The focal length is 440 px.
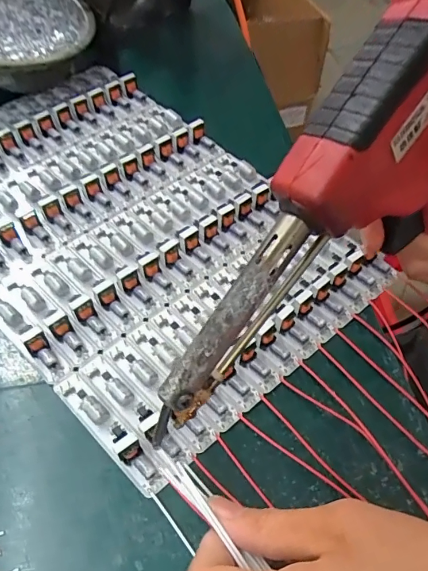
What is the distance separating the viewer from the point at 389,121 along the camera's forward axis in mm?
157

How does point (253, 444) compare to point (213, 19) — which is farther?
point (213, 19)

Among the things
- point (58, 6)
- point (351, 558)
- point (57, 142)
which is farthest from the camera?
point (58, 6)

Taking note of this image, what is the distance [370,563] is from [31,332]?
18.0 cm

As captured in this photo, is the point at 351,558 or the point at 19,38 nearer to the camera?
the point at 351,558

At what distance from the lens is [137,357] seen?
224 mm

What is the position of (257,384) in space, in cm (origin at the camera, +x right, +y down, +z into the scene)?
(2.2, 5.1, 21.5)

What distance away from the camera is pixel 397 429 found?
20.3cm

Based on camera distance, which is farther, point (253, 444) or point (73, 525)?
point (253, 444)

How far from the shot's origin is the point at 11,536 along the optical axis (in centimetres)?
16.7

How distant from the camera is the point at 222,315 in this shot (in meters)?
0.164

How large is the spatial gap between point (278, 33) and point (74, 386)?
0.995 metres

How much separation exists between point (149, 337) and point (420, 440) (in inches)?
5.73

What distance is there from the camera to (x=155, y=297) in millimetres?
250

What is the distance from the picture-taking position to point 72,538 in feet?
0.553

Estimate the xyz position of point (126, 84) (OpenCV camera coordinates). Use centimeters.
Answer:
(-6.6, -14.5, 36.9)

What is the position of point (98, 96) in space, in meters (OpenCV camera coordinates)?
(-0.085, -0.132, 0.358)

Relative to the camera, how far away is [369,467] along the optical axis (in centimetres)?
19.0

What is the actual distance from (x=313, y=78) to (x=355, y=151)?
1.067 meters

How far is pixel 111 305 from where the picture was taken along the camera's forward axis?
24.0 centimetres

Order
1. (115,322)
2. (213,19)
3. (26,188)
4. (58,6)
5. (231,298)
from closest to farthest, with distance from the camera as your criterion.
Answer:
(231,298) → (115,322) → (26,188) → (58,6) → (213,19)

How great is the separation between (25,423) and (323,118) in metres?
0.180

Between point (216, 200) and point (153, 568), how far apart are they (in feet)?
0.724
